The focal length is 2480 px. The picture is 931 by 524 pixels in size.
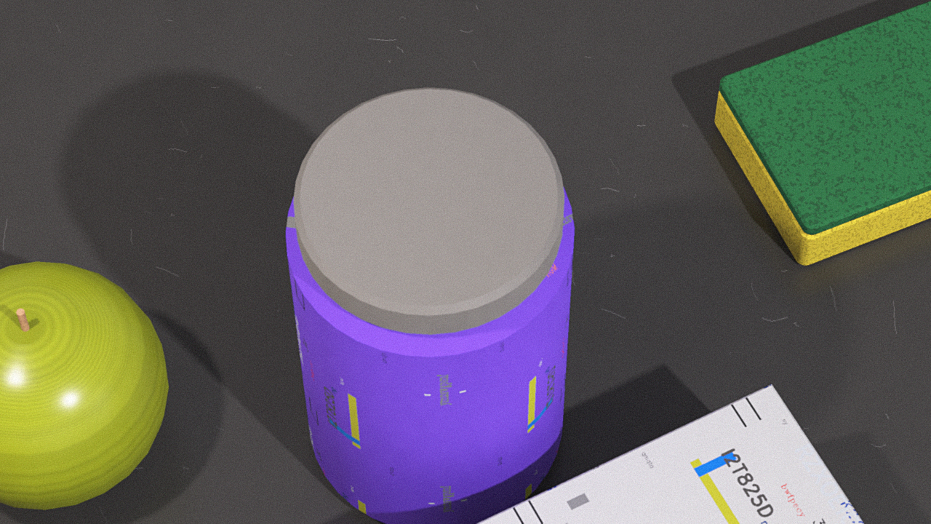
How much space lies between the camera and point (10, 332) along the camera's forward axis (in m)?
0.786

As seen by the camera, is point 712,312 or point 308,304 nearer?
point 308,304

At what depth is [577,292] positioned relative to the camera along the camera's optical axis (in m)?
0.880

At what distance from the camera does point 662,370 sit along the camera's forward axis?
863 mm

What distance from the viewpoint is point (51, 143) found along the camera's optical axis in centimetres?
91.4

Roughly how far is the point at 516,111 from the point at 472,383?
20.2 cm

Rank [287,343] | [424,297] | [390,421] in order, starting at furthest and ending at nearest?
1. [287,343]
2. [390,421]
3. [424,297]

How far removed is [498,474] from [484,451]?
0.022 m

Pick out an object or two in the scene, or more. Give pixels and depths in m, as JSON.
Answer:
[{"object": "jar", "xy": [432, 305], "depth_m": 0.709}]

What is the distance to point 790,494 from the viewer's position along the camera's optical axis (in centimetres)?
77.9

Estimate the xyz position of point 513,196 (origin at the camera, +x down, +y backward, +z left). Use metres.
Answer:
(-0.019, -0.728, -0.014)

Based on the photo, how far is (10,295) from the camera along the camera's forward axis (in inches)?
31.29

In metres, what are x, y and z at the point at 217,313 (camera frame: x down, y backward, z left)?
(0.018, -0.876, 0.087)

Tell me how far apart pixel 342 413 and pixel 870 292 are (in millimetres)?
213

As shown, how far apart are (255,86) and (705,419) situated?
0.235 meters

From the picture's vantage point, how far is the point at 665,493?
2.559 feet

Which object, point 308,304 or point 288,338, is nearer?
point 308,304

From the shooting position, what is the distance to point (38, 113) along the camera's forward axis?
0.921 meters
